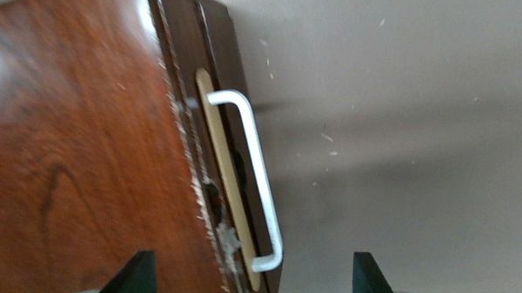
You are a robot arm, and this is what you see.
**whats the distance gripper tips -> the shut drawer @ column 222, row 177
(Unit: cm)**
It's 12.1 cm.

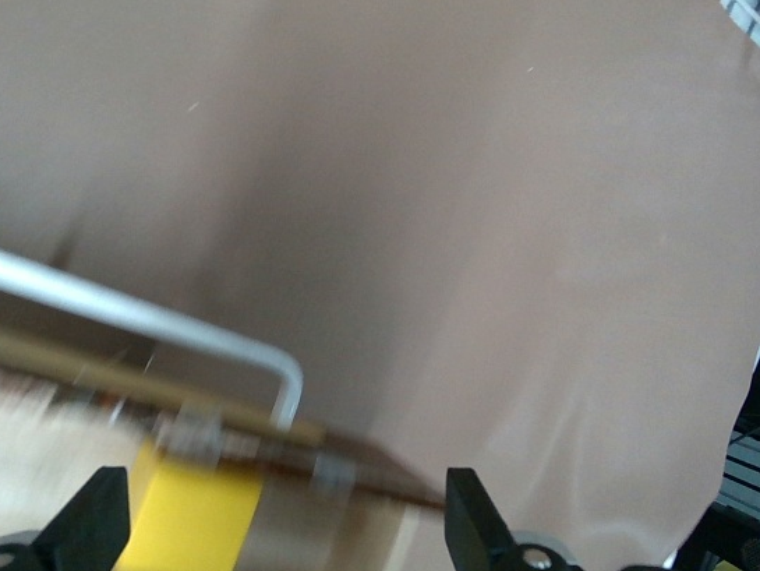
**whats the distance gripper tips -> the yellow block @ column 191, row 532
(Unit: cm)**
It's 11.1 cm.

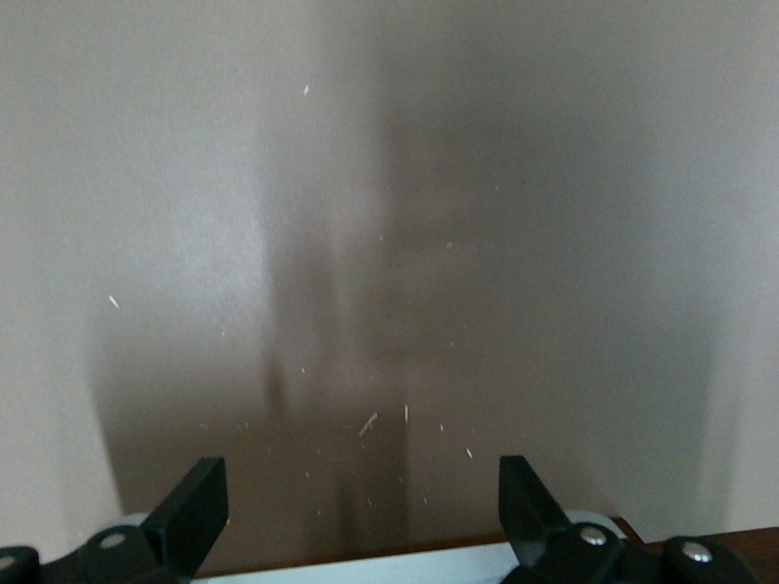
**whats the distance gripper tips -> the white bar handle @ column 402, row 566
(Unit: cm)**
It's 15.3 cm.

